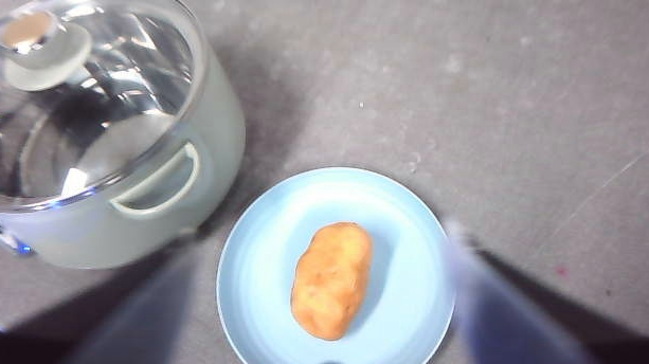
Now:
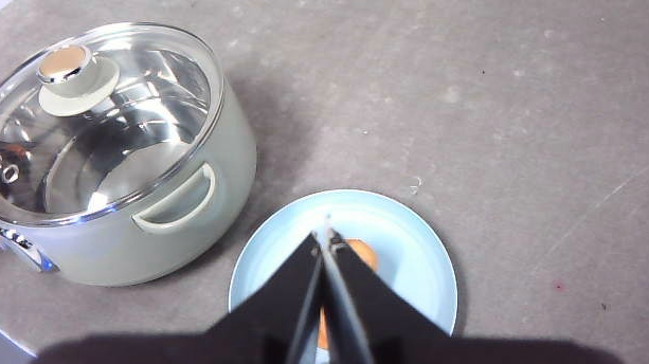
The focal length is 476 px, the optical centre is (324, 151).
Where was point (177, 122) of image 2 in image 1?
[159, 92]
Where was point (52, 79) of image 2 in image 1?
[16, 50]
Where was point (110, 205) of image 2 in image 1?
[88, 188]
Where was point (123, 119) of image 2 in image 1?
[100, 89]
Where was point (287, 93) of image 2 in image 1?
[278, 61]
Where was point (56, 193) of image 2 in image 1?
[32, 171]
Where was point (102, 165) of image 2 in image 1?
[80, 140]
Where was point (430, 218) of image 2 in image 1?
[428, 197]
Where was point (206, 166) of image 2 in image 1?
[190, 146]
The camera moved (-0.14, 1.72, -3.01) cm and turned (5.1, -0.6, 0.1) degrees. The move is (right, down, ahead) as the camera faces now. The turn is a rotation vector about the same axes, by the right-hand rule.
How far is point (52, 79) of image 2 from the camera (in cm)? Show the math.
Same point in image 1: (16, 50)
Lens distortion: small
Corrected for the turn = (16, 50) rotated by (-5.1, 0.6, -0.1) degrees = (27, 95)
Disparity in x = 27 - 52 = -25 px
Pixels from centre = 27 - 324 = -297 px
Depth = (focal length * move right - pixels from centre * move ahead) / disparity = (476 * (-0.14) - (-297) * (-3.01)) / (-25) = (-66.64 - 893.97) / (-25) = -960.61 / (-25) = 38.4 cm
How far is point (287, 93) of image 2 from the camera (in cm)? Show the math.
Same point in image 1: (278, 61)
Lens distortion: small
Corrected for the turn = (278, 61) rotated by (-5.1, 0.6, -0.1) degrees = (283, 104)
Disparity in y = 104 - 93 = 11 px
Pixels from centre = 104 - 151 = -47 px
Depth = (focal length * move down - pixels from centre * move ahead) / disparity = (476 * 1.72 - (-47) * (-3.01)) / 11 = (818.72 - 141.47) / 11 = 677.25 / 11 = 61.6 cm
